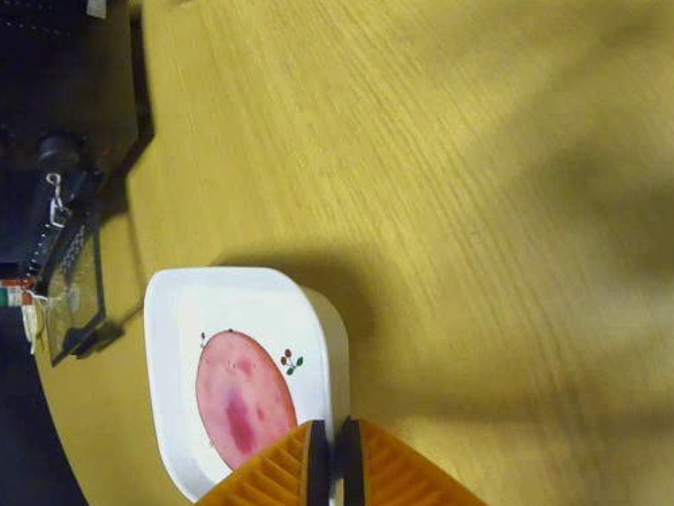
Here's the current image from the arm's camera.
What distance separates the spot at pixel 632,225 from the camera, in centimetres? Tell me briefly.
About 12.4cm.

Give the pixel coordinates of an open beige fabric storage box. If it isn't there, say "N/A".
N/A

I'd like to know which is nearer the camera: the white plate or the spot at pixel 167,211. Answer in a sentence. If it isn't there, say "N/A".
It's the white plate.

